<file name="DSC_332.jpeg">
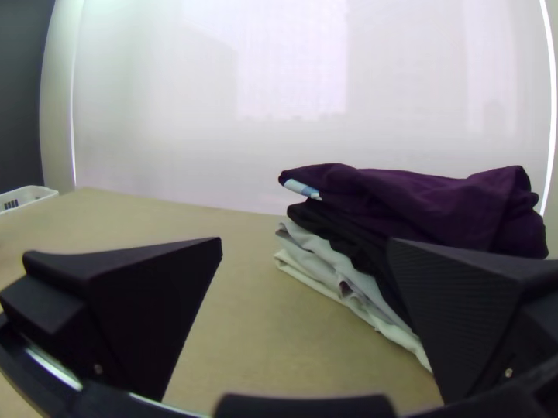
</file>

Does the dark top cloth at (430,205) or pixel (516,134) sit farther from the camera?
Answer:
pixel (516,134)
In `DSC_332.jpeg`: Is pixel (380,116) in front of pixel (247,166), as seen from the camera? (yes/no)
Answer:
yes
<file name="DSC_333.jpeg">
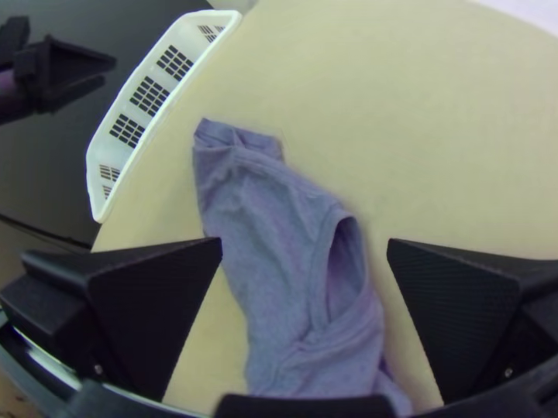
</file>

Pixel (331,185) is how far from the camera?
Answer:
0.257 meters
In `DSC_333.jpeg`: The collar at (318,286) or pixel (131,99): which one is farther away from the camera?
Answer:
pixel (131,99)
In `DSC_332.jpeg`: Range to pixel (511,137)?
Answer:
0.484 meters
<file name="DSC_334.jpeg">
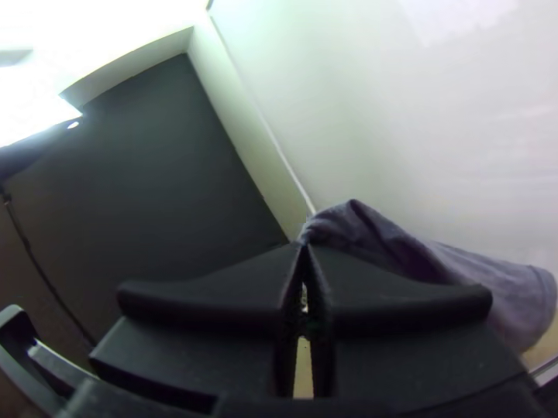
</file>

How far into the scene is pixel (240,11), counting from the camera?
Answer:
0.784 meters
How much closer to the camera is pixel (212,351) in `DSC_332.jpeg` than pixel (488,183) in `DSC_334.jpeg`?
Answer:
0.230 meters
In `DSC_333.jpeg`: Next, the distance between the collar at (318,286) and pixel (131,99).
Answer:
0.822 meters
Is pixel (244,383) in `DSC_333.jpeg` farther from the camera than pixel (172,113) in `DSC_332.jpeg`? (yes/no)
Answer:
no
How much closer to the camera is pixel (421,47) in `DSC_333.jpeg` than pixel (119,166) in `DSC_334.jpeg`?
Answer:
1.134 meters
